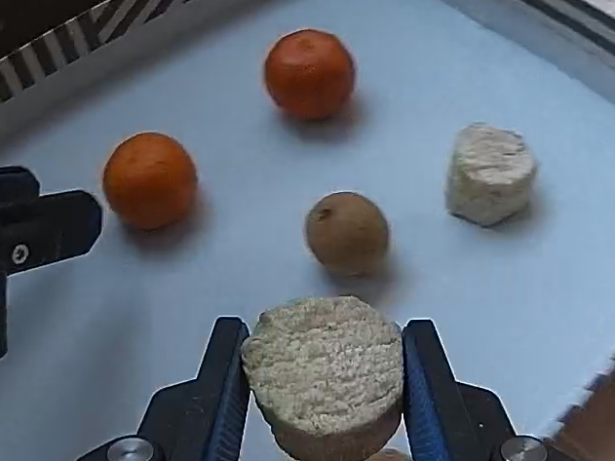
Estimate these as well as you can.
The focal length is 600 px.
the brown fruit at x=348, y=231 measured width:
2.4 cm
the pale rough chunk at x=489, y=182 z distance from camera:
17.7 cm
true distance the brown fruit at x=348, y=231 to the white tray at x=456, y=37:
12.6 cm
